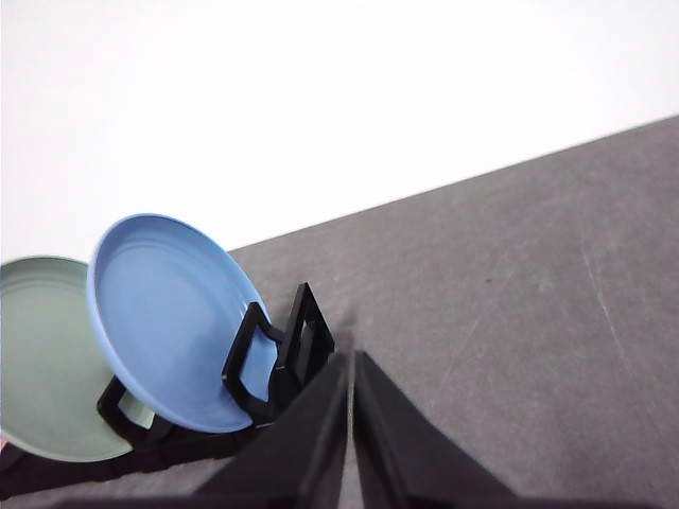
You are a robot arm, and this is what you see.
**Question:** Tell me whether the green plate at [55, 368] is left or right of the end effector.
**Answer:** Left

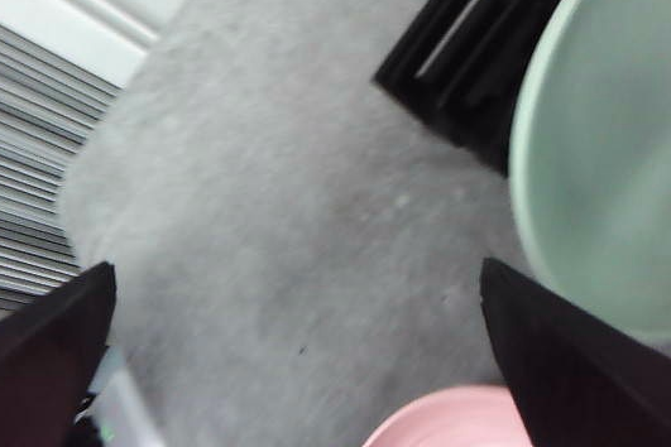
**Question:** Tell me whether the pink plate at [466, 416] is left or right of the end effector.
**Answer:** Right

